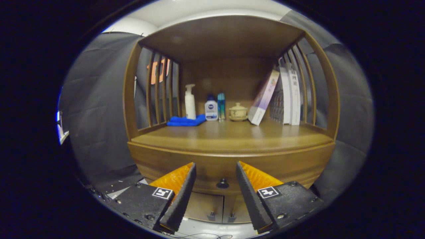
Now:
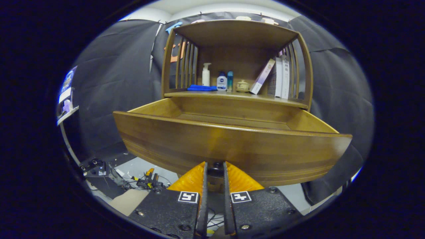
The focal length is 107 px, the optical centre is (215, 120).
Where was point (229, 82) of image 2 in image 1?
[221, 108]
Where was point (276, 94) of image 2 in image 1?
[284, 120]
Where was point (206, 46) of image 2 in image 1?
[188, 61]
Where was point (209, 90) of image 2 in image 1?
[195, 124]
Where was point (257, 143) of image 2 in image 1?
moved
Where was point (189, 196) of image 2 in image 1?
on the gripper
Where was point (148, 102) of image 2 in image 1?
hidden
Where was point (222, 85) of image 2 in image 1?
[212, 114]
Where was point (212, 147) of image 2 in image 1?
moved
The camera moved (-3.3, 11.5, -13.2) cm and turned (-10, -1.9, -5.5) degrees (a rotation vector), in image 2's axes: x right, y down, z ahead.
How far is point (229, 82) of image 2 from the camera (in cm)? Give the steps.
Match in image 1: (221, 108)
Lens distortion: too large to triangulate
Depth ≈ 60.1 cm
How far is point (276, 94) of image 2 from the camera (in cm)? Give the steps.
Match in image 1: (284, 120)
Lens distortion: too large to triangulate
Depth ≈ 44.7 cm
